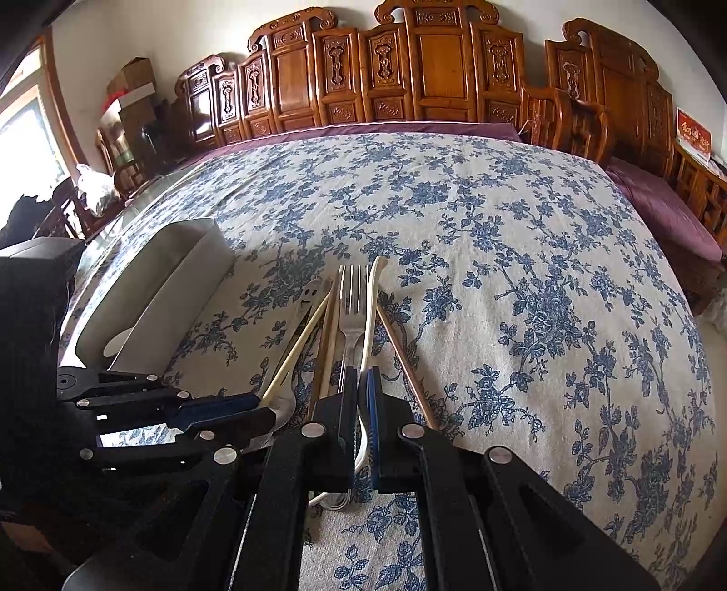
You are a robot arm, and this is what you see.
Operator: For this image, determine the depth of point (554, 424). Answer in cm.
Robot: 13.6 centimeters
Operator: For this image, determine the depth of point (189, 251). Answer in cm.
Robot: 31.4 centimeters
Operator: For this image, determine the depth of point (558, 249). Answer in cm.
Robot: 23.2 centimeters
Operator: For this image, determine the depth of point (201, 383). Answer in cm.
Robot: 19.7 centimeters
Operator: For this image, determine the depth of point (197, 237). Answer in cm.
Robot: 29.6 centimeters
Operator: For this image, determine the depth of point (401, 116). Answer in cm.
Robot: 98.6 centimeters
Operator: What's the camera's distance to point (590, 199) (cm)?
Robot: 28.8 centimeters
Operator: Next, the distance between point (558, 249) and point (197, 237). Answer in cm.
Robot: 41.2 centimeters
